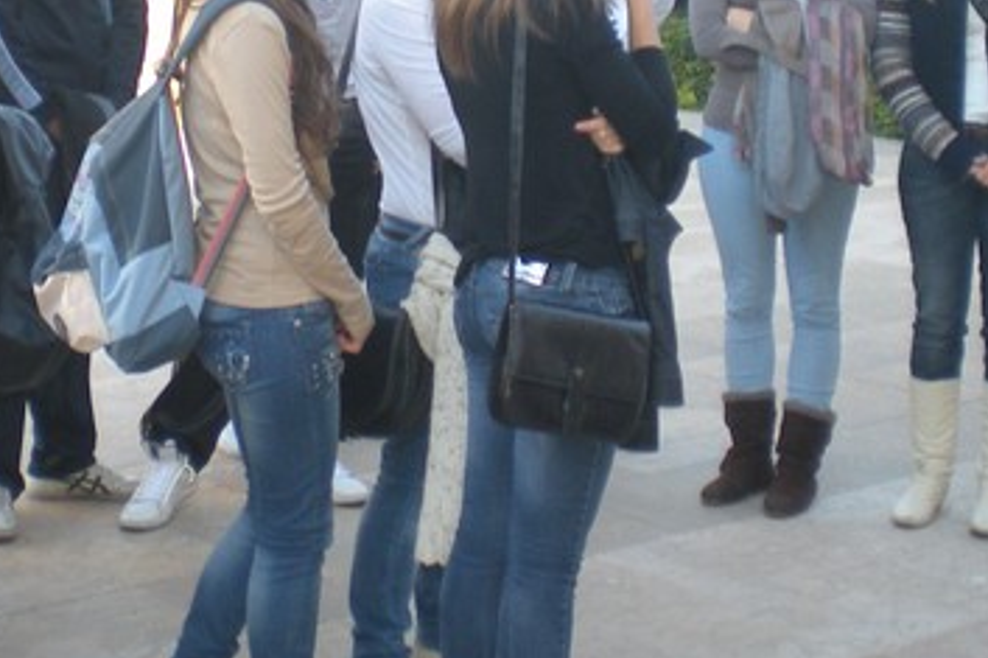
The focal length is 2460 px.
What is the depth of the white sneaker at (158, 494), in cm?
555.4
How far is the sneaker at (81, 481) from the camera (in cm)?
577.6
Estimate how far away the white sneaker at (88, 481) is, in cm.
577.6
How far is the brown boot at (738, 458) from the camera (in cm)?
574.3
